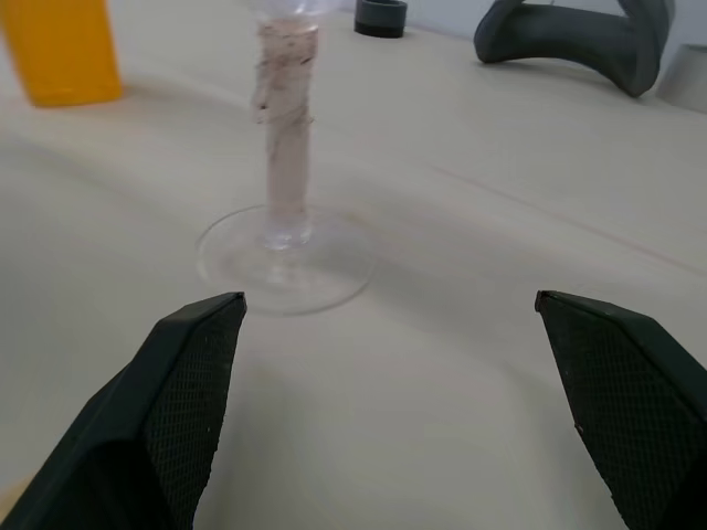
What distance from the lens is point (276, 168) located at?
0.480 feet

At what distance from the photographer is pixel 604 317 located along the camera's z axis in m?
0.08

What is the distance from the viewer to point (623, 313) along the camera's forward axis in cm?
7.8

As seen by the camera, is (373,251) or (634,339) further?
(373,251)

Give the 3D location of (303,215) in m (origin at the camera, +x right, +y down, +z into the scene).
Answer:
(-0.019, -0.019, 0.167)

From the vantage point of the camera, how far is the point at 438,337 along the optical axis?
0.14 m

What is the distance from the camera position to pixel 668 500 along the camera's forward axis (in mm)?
62

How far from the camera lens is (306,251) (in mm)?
171

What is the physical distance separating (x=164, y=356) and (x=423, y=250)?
0.421 ft

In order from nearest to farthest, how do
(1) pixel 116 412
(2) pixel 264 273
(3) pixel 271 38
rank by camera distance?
(1) pixel 116 412 < (3) pixel 271 38 < (2) pixel 264 273

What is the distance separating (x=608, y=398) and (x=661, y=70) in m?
0.48

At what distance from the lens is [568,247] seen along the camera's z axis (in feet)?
0.62

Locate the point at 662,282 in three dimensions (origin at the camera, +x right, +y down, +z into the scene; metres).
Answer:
(0.126, 0.007, 0.177)

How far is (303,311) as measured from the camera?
5.69 inches

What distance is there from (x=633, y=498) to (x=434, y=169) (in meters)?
0.19

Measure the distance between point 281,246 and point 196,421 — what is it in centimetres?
10.4

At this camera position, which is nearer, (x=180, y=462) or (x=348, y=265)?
(x=180, y=462)

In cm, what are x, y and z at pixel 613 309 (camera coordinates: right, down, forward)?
(4.9, 0.8, 8.1)

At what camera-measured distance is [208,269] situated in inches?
6.20

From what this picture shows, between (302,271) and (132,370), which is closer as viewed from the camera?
(132,370)

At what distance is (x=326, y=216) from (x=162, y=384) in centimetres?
13.4

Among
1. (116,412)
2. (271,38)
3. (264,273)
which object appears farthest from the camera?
(264,273)

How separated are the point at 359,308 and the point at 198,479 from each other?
0.273ft
